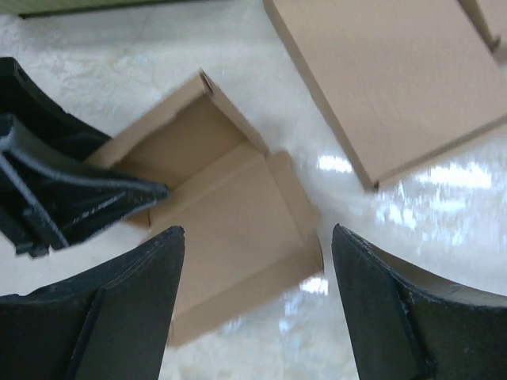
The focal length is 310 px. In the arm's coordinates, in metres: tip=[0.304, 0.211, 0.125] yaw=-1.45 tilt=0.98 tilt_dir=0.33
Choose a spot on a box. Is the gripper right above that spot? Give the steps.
Box: pixel (245, 213)
Going straight down, the gripper lands at: (291, 227)
Offset right in the image ~ -0.037 m
Offset up in the image ~ 0.011 m
Image right, in the arm's axes = (cos(yaw), sin(yaw)) = (cos(-1.45), sin(-1.45)) = (0.121, -0.993)
Image up, in the arm's axes = (-sin(yaw), cos(yaw)) = (0.993, 0.121)
Move = offset right * image right + offset up * image up = -0.037 * (0.121, -0.993) + 0.011 * (0.993, 0.121) = (0.006, 0.038) m
Target = tip + move = (0.304, 0.211) + (0.006, 0.038) = (0.310, 0.249) m
Length of the move = sqrt(0.006**2 + 0.038**2) = 0.038 m
Lined up (within 0.02 m)? 0.038 >= 0.02, so no
